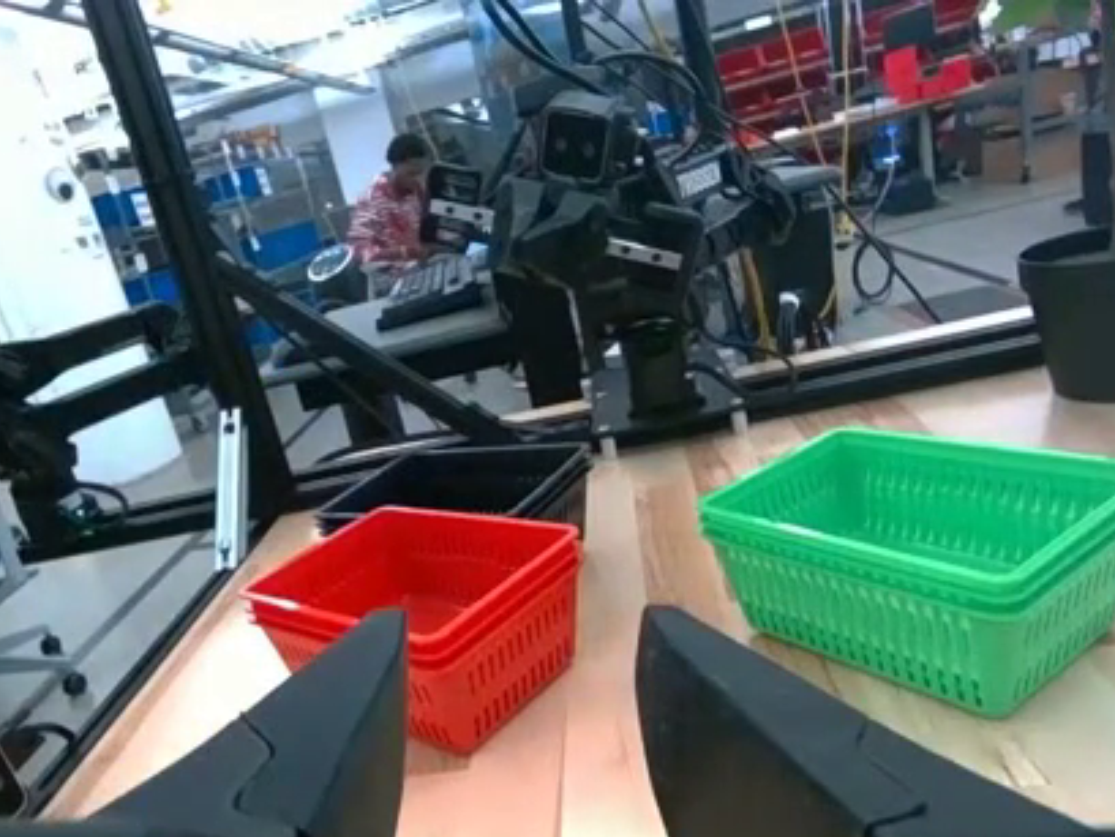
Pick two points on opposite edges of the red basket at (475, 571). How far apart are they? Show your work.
Real span ≈ 16.4 cm
Opposite edges: (255, 614), (573, 642)
Span in the image = √((573 - 255)² + (642 - 614)²) = 319 px
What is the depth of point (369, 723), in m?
0.077
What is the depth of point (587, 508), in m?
0.631
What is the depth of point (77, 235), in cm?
345.0
